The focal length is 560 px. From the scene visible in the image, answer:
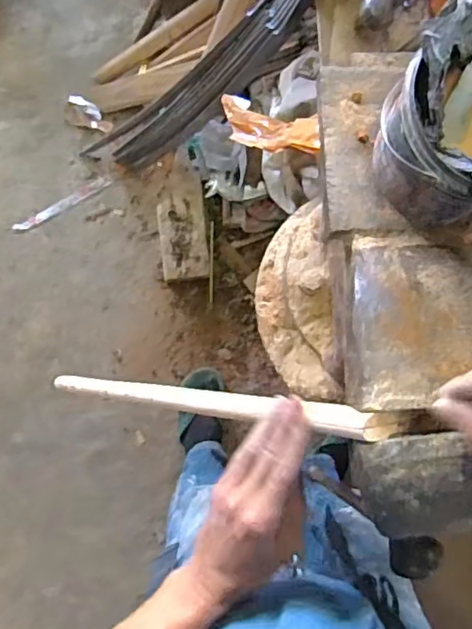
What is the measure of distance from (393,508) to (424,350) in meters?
0.12

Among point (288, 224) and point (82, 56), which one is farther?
point (82, 56)

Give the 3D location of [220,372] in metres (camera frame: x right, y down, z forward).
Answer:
(-0.027, 0.130, 1.342)

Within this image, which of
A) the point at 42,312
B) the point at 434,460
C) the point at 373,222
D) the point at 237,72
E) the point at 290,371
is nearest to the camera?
the point at 434,460

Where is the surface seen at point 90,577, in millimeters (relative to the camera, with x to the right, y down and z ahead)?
(-309, 574, 1370)

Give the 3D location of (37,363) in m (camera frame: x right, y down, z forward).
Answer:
(-0.425, 0.100, 1.335)

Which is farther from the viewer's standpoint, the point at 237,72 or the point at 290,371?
the point at 237,72

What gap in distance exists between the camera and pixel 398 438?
1.349 feet

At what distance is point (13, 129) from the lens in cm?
136.1

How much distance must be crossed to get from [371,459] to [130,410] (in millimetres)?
1026

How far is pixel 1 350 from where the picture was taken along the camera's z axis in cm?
133.3

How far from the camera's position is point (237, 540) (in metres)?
0.46

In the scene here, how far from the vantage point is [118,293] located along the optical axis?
4.439 ft

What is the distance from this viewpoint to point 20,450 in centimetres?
135.6

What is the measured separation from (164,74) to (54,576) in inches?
45.41

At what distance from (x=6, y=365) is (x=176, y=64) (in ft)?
2.53

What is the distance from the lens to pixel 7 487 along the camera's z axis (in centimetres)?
135.9

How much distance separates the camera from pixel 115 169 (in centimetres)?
135.3

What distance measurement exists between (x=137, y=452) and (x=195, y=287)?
15.75 inches

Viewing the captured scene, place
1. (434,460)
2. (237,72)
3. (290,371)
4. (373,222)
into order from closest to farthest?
(434,460)
(373,222)
(290,371)
(237,72)

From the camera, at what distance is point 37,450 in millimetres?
1356

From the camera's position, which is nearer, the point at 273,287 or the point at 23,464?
the point at 273,287

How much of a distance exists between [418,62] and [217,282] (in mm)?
1009
